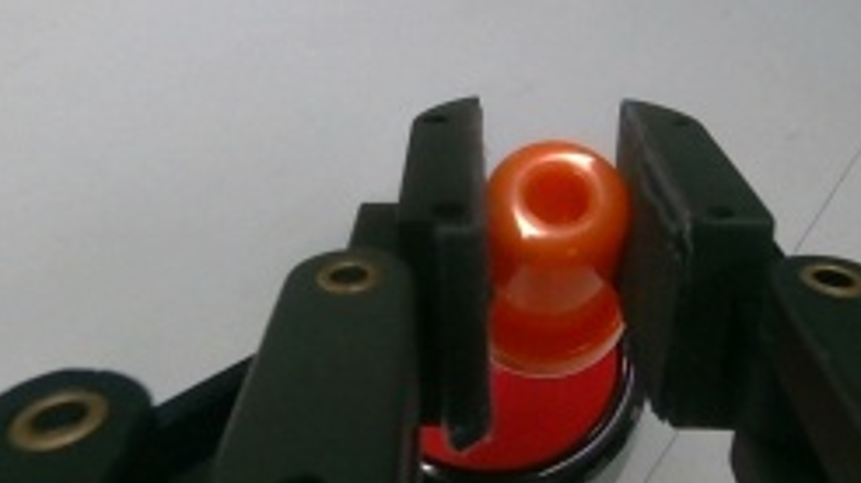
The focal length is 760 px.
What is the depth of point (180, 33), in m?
0.217
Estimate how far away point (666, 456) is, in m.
0.161
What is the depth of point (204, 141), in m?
0.195
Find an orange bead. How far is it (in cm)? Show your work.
Position in the image: (554, 190)
Edge pixels: (558, 145), (558, 376)
Span in the image = 376 - 145 = 231 px
Actual span ≈ 3.2 cm
Distance = focal length · actual span / span in the image = 760 · 3.2 / 231 = 10.5 cm
